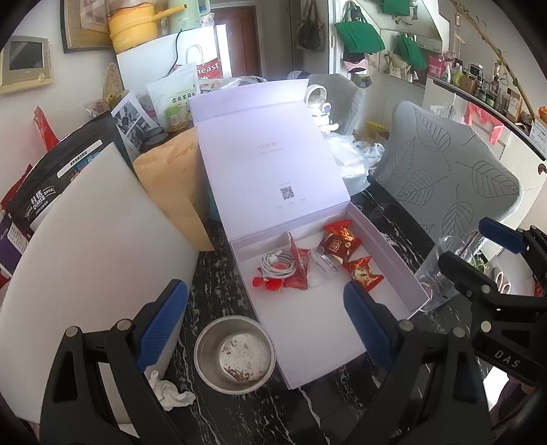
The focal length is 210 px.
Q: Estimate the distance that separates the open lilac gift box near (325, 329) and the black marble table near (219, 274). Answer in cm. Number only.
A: 19.1
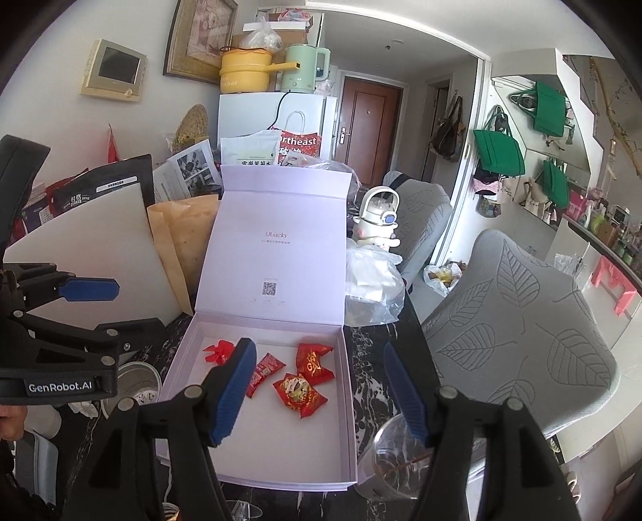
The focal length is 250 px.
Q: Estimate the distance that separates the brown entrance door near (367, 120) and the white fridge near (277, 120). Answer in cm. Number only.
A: 316.1
